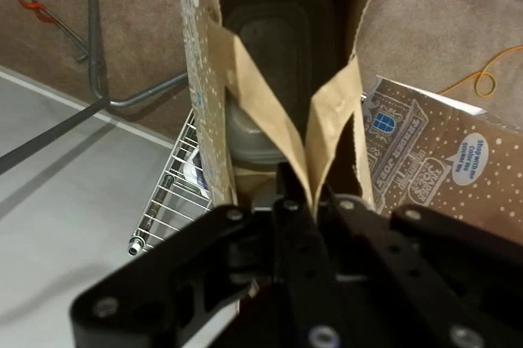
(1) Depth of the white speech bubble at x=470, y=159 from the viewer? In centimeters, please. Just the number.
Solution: 40.3
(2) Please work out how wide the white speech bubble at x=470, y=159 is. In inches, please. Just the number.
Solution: 1.3
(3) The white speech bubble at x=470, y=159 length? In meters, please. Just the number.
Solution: 0.049
